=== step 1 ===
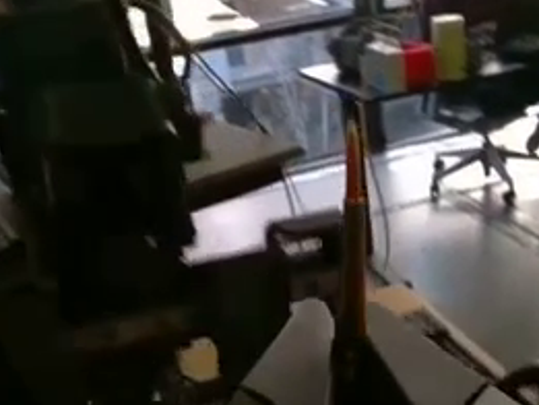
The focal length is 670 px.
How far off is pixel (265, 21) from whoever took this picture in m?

3.65 m

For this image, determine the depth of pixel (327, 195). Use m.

3.46 m

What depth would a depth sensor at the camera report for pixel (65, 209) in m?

0.24 m

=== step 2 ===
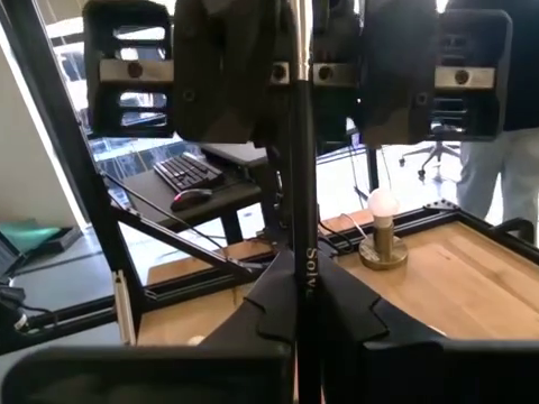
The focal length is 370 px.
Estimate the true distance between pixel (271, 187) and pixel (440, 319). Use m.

0.62 m

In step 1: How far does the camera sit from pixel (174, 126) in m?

0.24 m

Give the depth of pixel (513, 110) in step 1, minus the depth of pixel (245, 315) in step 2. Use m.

2.99 m

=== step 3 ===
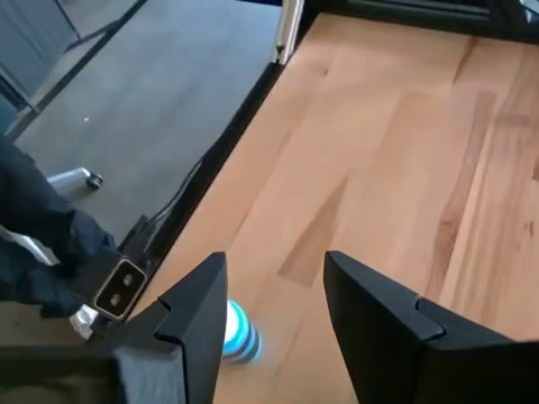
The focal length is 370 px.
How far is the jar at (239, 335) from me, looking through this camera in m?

0.22 m

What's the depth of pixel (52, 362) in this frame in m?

0.03 m

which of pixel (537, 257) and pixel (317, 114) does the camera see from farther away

pixel (317, 114)

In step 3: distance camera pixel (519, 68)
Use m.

0.40 m

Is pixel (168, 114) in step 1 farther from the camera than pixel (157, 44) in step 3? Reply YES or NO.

NO

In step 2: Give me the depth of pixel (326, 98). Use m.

0.16 m

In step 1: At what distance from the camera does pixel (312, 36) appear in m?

3.65 m

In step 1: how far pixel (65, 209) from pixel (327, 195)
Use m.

3.24 m

